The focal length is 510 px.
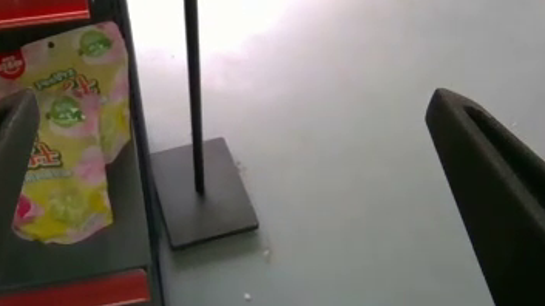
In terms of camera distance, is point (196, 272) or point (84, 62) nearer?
point (84, 62)

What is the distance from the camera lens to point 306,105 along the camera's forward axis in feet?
4.77

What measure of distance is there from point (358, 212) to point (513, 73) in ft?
2.28

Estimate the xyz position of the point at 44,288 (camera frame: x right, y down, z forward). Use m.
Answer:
(-0.269, 0.161, 0.576)

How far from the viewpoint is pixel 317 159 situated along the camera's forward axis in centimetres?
135.1

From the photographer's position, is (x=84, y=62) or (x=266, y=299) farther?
(x=266, y=299)

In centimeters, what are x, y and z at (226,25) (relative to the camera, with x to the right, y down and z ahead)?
(-14.9, -40.8, 161.3)

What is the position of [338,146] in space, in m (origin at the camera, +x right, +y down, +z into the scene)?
(0.170, -0.019, 1.385)

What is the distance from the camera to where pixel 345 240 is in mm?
1227

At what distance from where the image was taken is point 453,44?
5.426 feet

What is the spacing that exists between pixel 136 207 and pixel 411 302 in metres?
0.73

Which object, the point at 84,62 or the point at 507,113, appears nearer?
the point at 84,62

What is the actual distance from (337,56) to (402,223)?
55.9cm

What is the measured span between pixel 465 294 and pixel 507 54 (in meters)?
0.81

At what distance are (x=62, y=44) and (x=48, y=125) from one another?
4.36 inches

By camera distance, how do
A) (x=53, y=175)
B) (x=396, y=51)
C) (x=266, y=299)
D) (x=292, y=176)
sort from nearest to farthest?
(x=53, y=175), (x=266, y=299), (x=292, y=176), (x=396, y=51)

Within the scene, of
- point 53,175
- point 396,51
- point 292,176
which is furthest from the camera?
point 396,51

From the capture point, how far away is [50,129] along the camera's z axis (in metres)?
0.51

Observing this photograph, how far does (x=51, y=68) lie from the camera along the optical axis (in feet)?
1.85

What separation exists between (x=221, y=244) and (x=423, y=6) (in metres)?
1.08

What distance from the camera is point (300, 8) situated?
1687 mm

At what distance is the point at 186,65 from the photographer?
1.51 metres

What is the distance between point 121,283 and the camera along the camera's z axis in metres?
0.60
